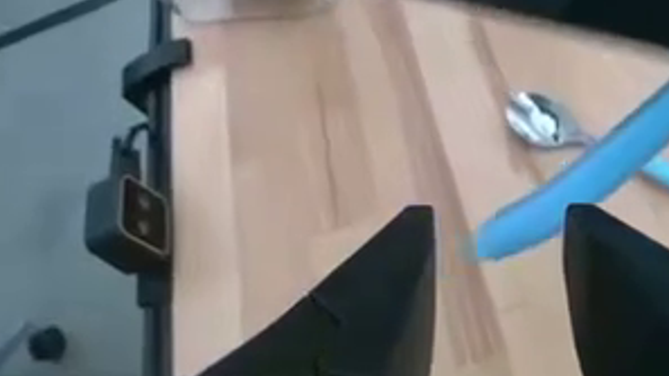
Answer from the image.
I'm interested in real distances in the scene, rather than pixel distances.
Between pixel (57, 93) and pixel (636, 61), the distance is 189.8 cm.
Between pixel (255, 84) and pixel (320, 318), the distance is 47.1 cm.
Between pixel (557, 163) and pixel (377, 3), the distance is 19.5 cm.
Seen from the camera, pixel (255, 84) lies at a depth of 53.1 cm.
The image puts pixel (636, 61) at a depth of 40.6 cm.
